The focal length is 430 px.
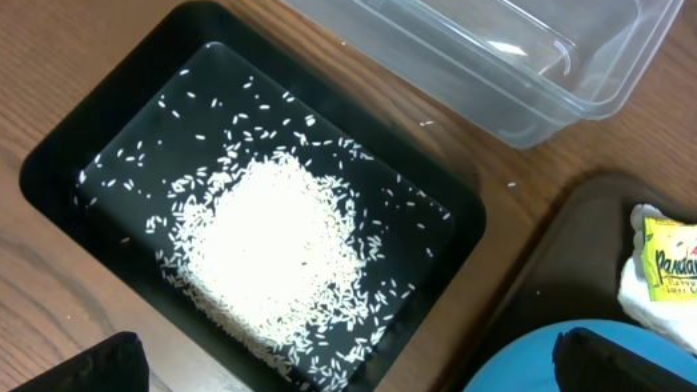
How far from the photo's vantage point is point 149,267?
12.13 inches

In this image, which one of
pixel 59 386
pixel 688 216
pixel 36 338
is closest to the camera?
pixel 59 386

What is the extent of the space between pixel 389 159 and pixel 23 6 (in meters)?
0.324

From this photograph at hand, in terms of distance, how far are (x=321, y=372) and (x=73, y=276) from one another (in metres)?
0.190

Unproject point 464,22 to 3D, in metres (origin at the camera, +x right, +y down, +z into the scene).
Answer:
(0.099, -0.149, 0.371)

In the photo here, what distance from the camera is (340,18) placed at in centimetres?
33.4

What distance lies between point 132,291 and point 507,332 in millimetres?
259

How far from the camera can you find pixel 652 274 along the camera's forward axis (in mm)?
289

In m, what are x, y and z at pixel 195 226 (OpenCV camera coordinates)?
(-0.112, 0.022, 0.316)

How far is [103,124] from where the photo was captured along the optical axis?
0.314 m

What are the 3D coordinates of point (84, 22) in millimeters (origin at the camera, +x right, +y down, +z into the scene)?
(-215, -142, 352)

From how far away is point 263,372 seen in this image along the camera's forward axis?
29.3 centimetres

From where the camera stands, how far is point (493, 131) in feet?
1.113

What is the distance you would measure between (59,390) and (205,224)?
0.825ft

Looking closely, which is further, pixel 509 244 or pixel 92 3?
pixel 92 3

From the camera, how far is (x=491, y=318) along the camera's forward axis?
31.0 cm

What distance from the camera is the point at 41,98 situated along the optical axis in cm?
33.5

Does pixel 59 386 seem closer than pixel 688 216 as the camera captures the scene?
Yes

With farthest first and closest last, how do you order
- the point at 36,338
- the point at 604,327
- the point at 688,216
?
1. the point at 688,216
2. the point at 36,338
3. the point at 604,327

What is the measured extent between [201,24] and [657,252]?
36.8cm

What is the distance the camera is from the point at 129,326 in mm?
301

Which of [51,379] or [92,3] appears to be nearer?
[51,379]

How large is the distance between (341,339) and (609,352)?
245 millimetres
